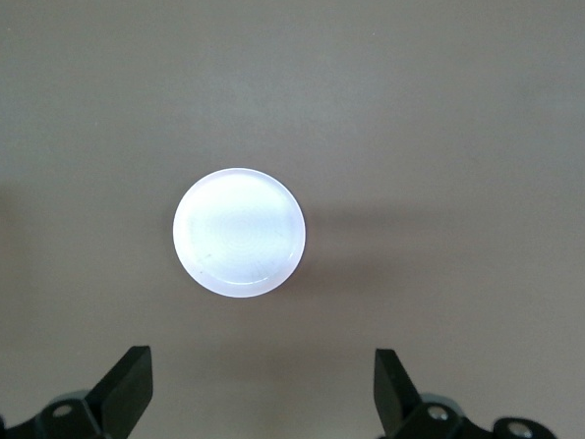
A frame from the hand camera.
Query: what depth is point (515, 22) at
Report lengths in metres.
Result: Approx. 0.504 metres.
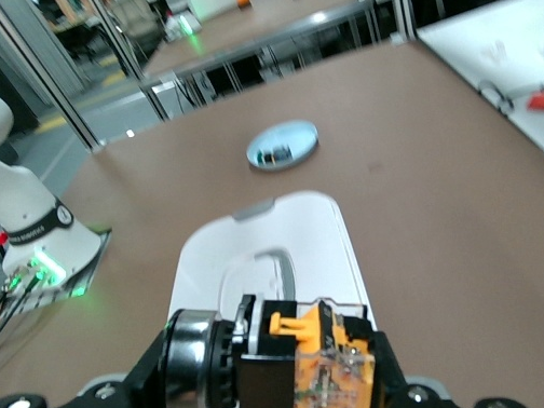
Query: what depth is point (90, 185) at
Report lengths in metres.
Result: Approx. 1.310 metres.
